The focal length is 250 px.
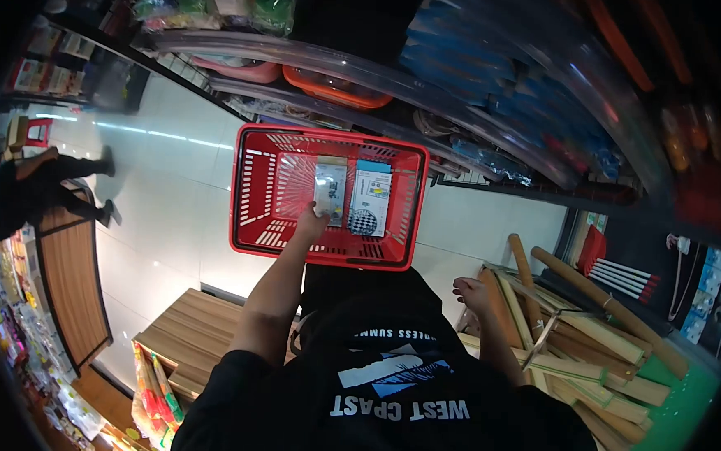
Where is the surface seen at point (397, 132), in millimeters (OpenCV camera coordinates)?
(102, -259, 666)

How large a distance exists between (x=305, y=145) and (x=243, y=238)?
0.347m

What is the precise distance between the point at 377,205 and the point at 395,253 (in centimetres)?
16.7

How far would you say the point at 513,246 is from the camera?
138.0 centimetres

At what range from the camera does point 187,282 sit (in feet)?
4.101

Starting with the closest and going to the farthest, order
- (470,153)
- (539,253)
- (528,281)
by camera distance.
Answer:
(470,153)
(528,281)
(539,253)

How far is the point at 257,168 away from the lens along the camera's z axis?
25.29 inches

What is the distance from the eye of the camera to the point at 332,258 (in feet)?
2.128

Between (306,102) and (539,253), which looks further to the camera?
(539,253)

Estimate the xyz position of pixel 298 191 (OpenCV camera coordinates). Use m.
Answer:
(-0.204, -0.111, 0.807)

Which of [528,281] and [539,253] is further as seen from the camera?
[539,253]

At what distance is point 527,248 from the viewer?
4.777 ft

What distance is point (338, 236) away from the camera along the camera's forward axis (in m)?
0.783

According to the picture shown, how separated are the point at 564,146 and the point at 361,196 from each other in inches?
22.37

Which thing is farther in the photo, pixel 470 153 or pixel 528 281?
pixel 528 281

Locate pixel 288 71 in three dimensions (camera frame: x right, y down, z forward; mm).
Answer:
(-151, -318, 440)

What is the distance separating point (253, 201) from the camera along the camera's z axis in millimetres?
647

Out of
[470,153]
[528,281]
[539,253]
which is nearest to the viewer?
[470,153]

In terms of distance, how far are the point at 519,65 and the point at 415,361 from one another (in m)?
0.370

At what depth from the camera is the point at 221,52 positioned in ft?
1.021

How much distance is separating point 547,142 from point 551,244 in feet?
5.152

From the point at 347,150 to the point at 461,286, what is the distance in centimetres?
53.0

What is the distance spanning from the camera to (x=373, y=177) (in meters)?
0.752
